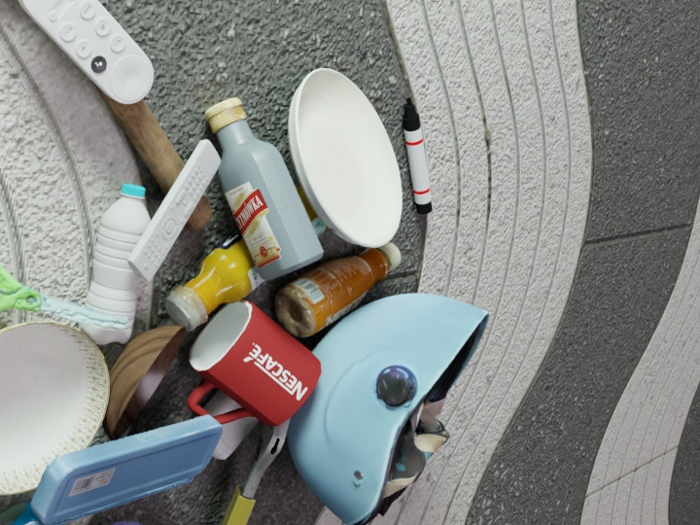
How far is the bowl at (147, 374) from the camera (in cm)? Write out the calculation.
Endpoints: (179, 325), (107, 434)
Physical size ≈ 11.5 cm
Size in the image = sqrt((179 - 107)^2 + (434 - 325)^2) = 131 px
Focal length ≈ 890 px
Distance = focal length * physical size / size in the image = 890 * 11.5 / 131 = 78.1 cm
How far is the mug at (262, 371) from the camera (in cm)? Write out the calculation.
Endpoints: (189, 363), (320, 364)
Physical size ≈ 12.6 cm
Size in the image = sqrt((320 - 189)^2 + (364 - 363)^2) = 131 px
Distance = focal length * physical size / size in the image = 890 * 12.6 / 131 = 85.6 cm
